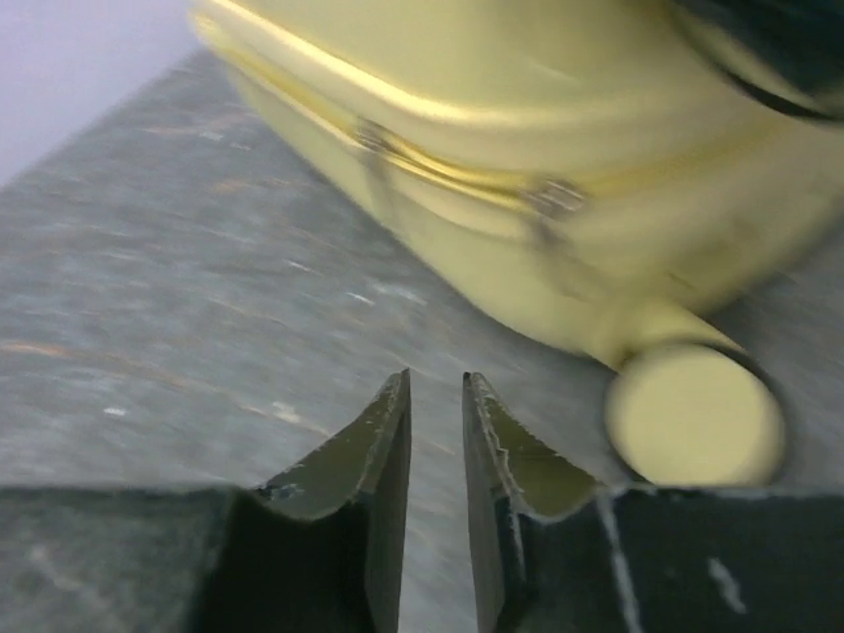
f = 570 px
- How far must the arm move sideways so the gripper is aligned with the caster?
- right by 79 mm
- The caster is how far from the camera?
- 175 mm
